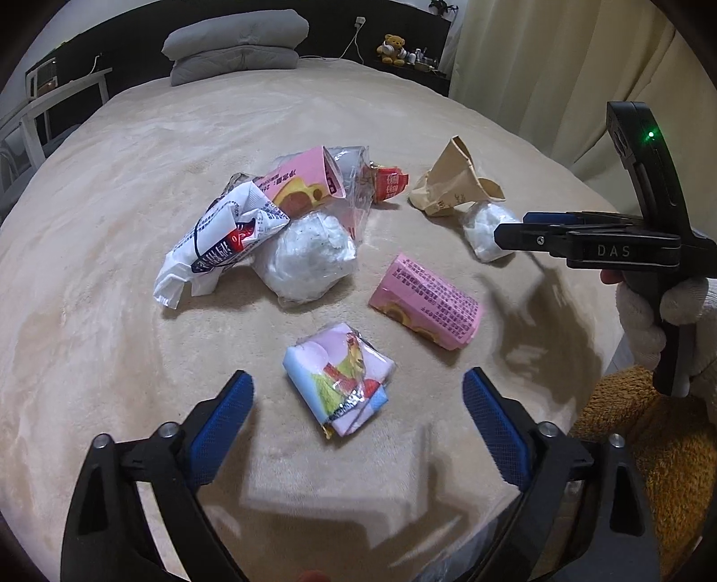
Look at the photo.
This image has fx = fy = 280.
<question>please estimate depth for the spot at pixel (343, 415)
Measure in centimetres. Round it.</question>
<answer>12 centimetres.</answer>
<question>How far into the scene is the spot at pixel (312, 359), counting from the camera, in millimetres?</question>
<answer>126 millimetres.</answer>
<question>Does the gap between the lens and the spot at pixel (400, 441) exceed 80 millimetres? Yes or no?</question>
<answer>Yes.</answer>
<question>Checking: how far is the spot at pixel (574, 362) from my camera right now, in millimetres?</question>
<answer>198 millimetres.</answer>
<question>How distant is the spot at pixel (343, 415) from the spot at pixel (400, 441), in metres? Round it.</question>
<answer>0.05 metres.</answer>
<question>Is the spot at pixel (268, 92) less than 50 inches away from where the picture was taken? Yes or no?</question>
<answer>Yes.</answer>
